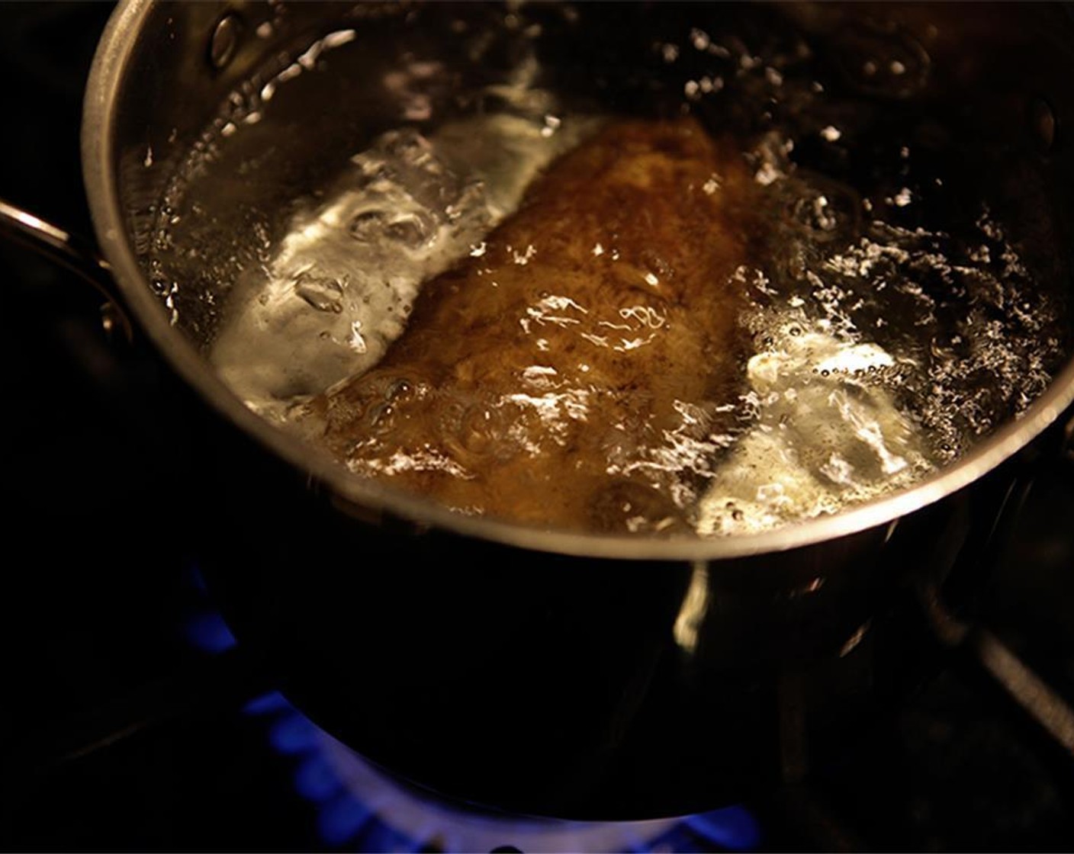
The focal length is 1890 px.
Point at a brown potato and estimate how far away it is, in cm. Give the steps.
Position in the image: (573, 344)
Edges: (429, 496), (744, 170)
Size in the image = √((744 − 429)² + (496 − 170)²) = 453 px
True size ≈ 8.5 cm
Depth = focal length × true size / size in the image = 1890 × 8.5 / 453 = 35.5 cm
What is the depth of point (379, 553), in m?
0.291
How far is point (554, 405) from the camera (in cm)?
34.5
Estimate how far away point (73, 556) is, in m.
0.427
